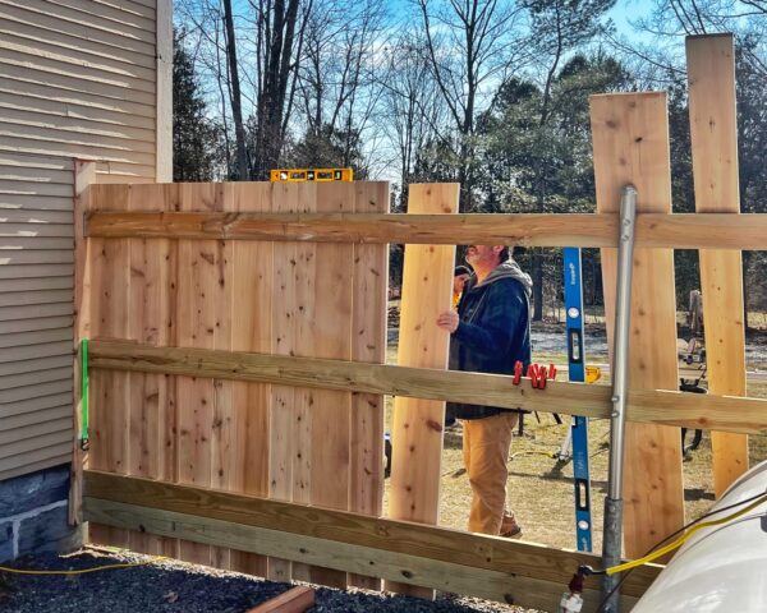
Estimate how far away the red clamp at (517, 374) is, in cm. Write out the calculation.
Edge pixels: (519, 361), (517, 385)
Actual span ≈ 11.2 cm
Span in pixels = √((519 − 517)² + (385 − 361)²) = 24 px
Focal length ≈ 780 px
Depth = focal length × actual span / span in pixels = 780 × 11.2 / 24 = 364.0 cm
